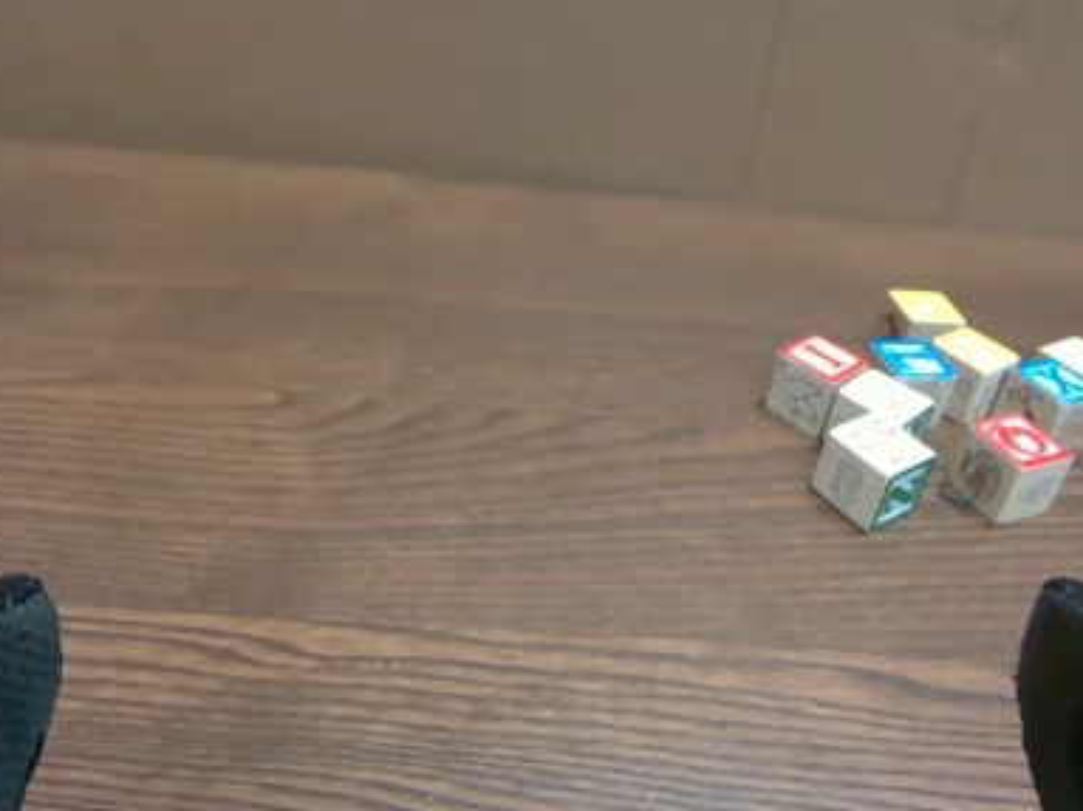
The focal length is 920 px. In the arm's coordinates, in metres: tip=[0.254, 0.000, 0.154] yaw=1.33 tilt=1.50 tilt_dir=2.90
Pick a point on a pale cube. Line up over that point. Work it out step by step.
Pale cube: pixel (1010, 462)
Going straight down, the gripper lands: below the picture
Gap right in the picture ~ 0.206 m
Gap up in the picture ~ 0.216 m
Picture right, in the arm's axes = (cos(yaw), sin(yaw)) = (cos(1.33), sin(1.33)) = (0.238, 0.971)
Picture up, in the arm's axes = (-sin(yaw), cos(yaw)) = (-0.971, 0.238)
Move = gap right * picture right + gap up * picture up = 0.206 * (0.238, 0.971) + 0.216 * (-0.971, 0.238) = (-0.161, 0.251) m
New position = tip + move = (0.254, 0.000) + (-0.161, 0.251) = (0.093, 0.251) m
Distance to move = sqrt((-0.161)**2 + 0.251**2) = 0.298 m
Lined up before moving (within 0.02 m)? 0.298 >= 0.02, so no
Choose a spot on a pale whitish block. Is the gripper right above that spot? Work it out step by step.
Pale whitish block: pixel (872, 473)
Going straight down, the gripper lands: below the picture
Gap right in the picture ~ 0.147 m
Gap up in the picture ~ 0.205 m
Picture right, in the arm's axes = (cos(yaw), sin(yaw)) = (cos(1.33), sin(1.33)) = (0.238, 0.971)
Picture up, in the arm's axes = (-sin(yaw), cos(yaw)) = (-0.971, 0.238)
Move = gap right * picture right + gap up * picture up = 0.147 * (0.238, 0.971) + 0.205 * (-0.971, 0.238) = (-0.164, 0.192) m
New position = tip + move = (0.254, 0.000) + (-0.164, 0.192) = (0.090, 0.192) m
Distance to move = sqrt((-0.164)**2 + 0.192**2) = 0.253 m
Lined up (within 0.02 m)? 0.253 >= 0.02, so no
